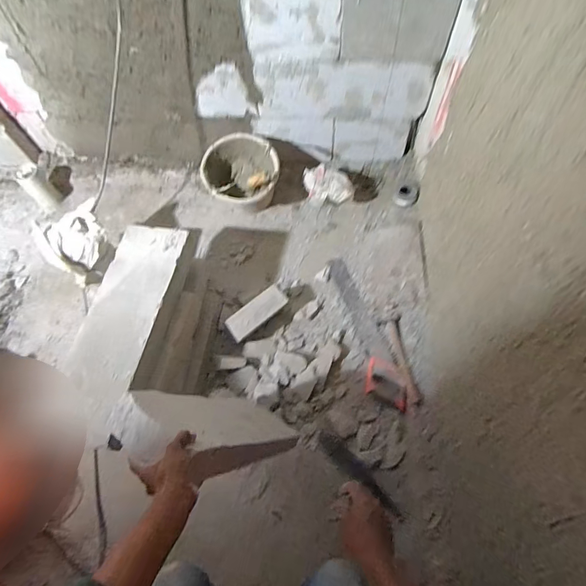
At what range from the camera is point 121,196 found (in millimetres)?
1574

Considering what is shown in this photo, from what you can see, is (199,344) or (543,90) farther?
(199,344)

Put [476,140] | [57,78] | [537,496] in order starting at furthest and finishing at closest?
[57,78]
[476,140]
[537,496]

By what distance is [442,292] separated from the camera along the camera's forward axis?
1.083 m

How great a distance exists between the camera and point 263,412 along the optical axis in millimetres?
1006

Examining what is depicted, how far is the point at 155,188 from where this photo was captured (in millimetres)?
1564

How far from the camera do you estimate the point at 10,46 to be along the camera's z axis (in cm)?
119.0

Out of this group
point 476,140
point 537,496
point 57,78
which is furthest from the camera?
point 57,78

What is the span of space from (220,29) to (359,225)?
0.781 meters

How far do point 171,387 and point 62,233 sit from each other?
0.582m

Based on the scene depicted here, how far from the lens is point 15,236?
1.471 m

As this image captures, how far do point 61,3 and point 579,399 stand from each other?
155.5 centimetres

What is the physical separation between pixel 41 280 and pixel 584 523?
1659mm

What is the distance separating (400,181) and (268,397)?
931 millimetres

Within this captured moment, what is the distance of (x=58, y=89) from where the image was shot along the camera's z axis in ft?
4.356

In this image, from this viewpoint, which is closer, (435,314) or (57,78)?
(435,314)

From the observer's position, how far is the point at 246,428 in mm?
853

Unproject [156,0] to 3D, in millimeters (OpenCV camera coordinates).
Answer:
(-383, -822, 1060)

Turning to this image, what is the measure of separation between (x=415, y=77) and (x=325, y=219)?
55.5 centimetres

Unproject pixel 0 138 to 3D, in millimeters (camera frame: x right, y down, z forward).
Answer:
(-1131, -600, 1461)

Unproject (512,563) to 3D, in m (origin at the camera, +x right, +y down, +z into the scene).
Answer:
(0.371, 0.459, 0.640)

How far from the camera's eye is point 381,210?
4.747 feet

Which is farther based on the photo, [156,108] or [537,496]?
[156,108]
